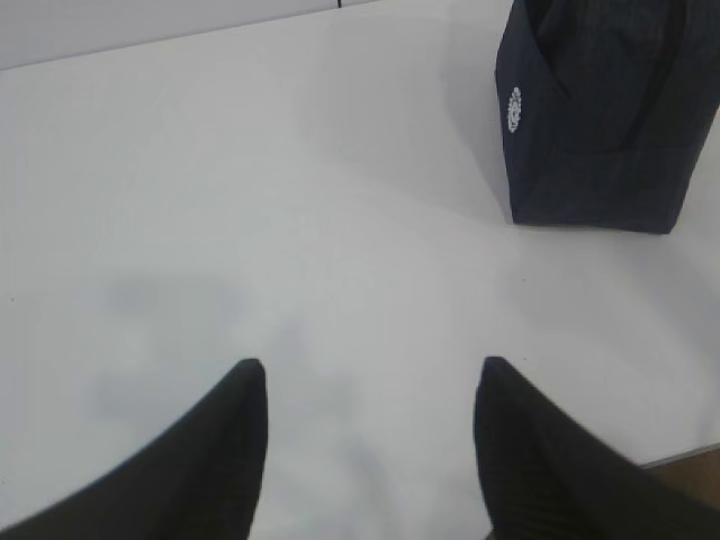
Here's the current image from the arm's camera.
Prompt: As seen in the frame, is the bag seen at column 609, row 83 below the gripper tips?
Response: No.

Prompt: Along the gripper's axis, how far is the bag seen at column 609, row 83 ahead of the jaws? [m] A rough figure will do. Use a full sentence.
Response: Looking down the gripper's axis, the fingertips are behind the bag seen at column 609, row 83 by 0.26 metres.

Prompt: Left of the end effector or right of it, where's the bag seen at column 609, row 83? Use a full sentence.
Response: The bag seen at column 609, row 83 lies to the gripper's right.

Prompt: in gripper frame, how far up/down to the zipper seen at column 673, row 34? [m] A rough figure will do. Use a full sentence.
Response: The up/down move of the end effector in its own frame that lines it up with the zipper seen at column 673, row 34 is 0.07 metres up.

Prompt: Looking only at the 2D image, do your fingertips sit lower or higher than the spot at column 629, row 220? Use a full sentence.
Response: The fingertips are lower in the 2D image.

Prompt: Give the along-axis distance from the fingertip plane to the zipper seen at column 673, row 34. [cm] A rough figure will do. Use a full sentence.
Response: The fingertips would draw even with the zipper seen at column 673, row 34 after a forward move of 24 centimetres.

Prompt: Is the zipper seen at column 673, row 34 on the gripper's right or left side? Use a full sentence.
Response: The side of the gripper that the zipper seen at column 673, row 34 is on is the right.

